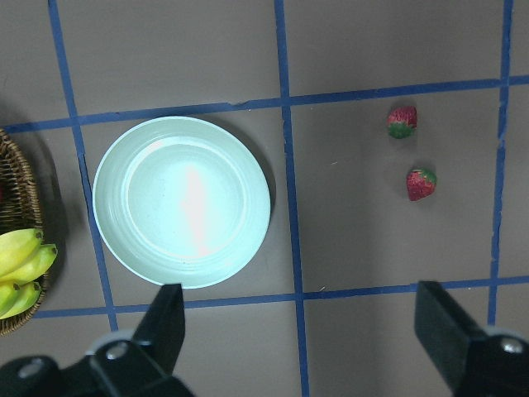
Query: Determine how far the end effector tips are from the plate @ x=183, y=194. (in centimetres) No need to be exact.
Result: ~31 centimetres
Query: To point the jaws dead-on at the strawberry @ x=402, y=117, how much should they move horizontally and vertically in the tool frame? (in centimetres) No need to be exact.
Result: 12 centimetres right, then 7 centimetres up
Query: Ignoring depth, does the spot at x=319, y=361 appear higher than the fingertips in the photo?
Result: no
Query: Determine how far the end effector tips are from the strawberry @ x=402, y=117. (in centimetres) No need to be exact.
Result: ~30 centimetres
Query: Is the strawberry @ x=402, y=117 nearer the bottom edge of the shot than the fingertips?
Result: no
